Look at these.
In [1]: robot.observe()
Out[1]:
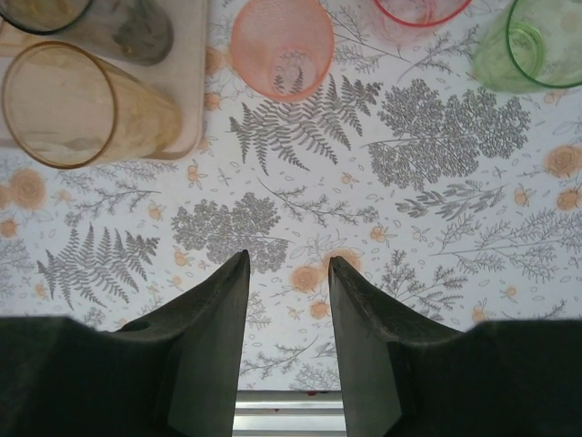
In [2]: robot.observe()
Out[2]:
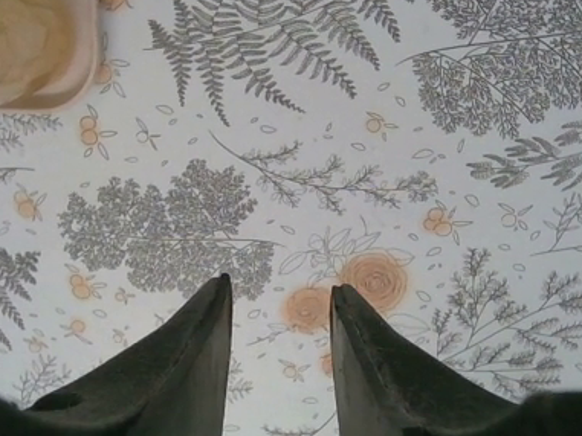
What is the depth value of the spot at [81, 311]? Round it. Seen from the camera, the spot at [81, 311] lies at a depth of 37 cm.
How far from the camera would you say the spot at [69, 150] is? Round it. The spot at [69, 150] lies at roughly 35 cm from the camera.
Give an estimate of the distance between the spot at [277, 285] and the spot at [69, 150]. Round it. distance from the spot at [277, 285] to the spot at [69, 150] is roughly 15 cm
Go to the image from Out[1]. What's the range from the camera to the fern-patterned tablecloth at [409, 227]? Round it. Looking through the camera, the fern-patterned tablecloth at [409, 227] is about 37 cm away.
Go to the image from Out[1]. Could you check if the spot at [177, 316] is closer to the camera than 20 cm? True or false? true
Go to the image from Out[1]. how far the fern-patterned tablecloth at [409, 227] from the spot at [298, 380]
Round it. The real-world distance between the fern-patterned tablecloth at [409, 227] and the spot at [298, 380] is approximately 22 cm.
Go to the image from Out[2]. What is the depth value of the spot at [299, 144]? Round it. The spot at [299, 144] has a depth from the camera of 34 cm.
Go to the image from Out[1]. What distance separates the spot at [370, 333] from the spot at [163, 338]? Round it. Straight-line distance, the spot at [370, 333] to the spot at [163, 338]: 4 cm.
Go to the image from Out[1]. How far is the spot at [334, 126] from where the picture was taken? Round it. The z-distance from the camera to the spot at [334, 126] is 36 cm.
